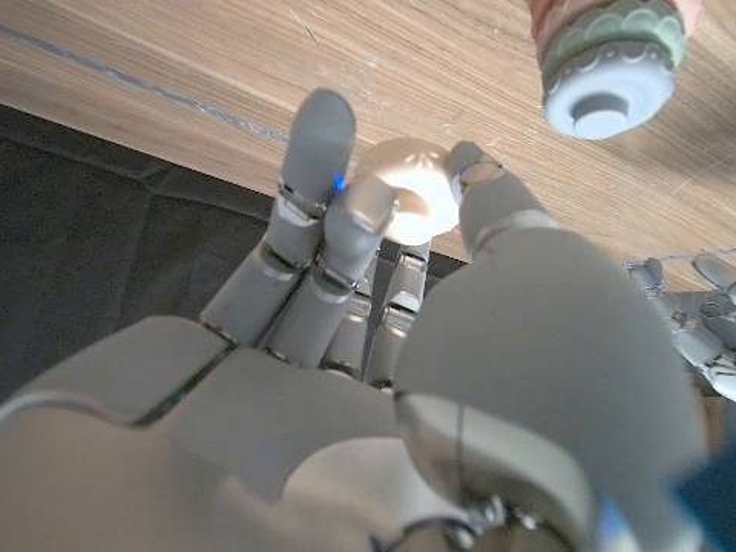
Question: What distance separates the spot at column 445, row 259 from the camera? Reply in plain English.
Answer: I'd estimate 0.852 m.

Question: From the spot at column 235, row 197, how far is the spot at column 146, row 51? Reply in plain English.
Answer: I get 0.330 m.

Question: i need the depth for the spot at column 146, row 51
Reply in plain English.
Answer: Roughly 0.369 m.

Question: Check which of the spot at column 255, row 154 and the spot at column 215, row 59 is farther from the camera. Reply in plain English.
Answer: Farther: the spot at column 255, row 154

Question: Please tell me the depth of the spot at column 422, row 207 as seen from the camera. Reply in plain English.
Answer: 0.130 m, roughly.

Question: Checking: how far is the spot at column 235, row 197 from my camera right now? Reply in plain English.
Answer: It's about 0.688 m away.

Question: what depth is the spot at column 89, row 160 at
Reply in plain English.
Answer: Looks like 0.616 m.

